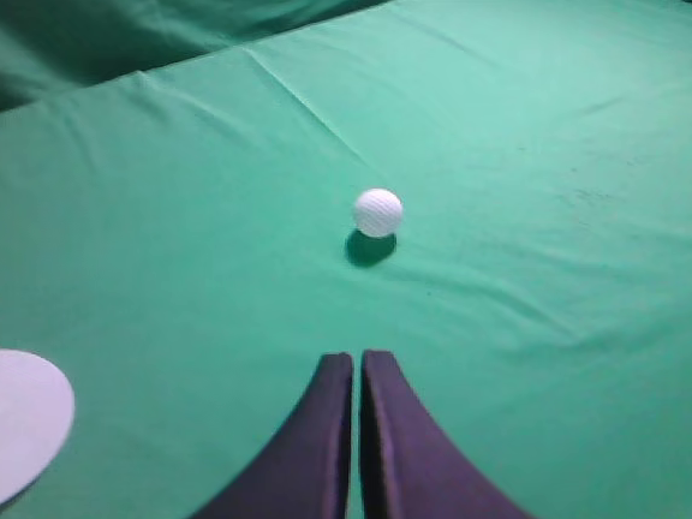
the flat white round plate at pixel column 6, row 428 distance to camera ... 36.9 centimetres
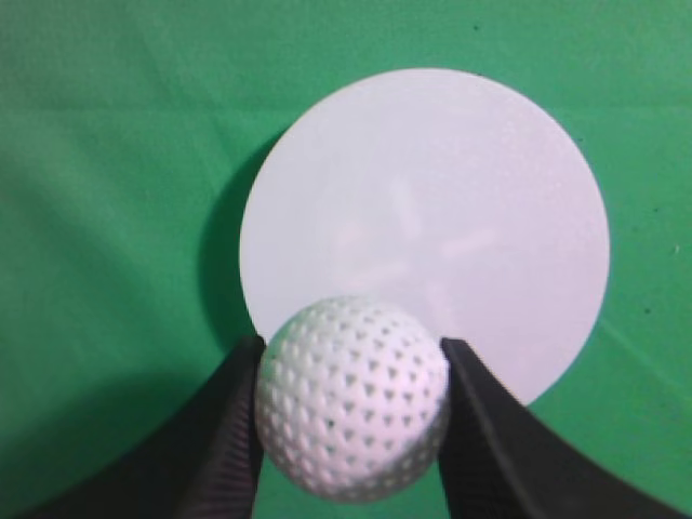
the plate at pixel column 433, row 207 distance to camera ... 17.4 centimetres
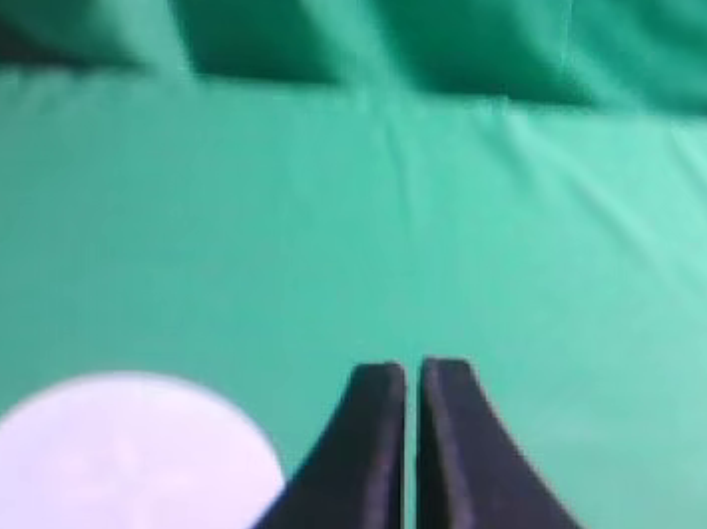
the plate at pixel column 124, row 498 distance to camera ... 38.4 centimetres
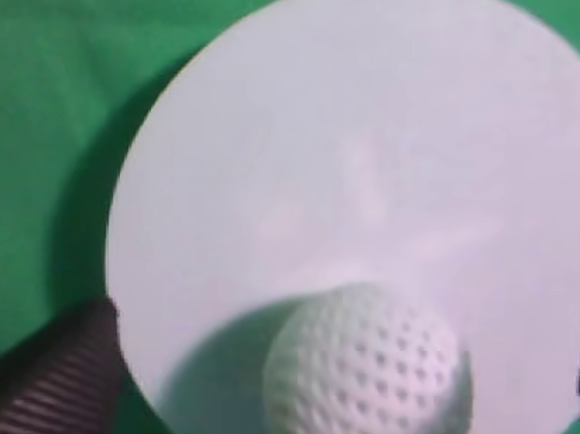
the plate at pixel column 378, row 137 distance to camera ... 15.2 centimetres
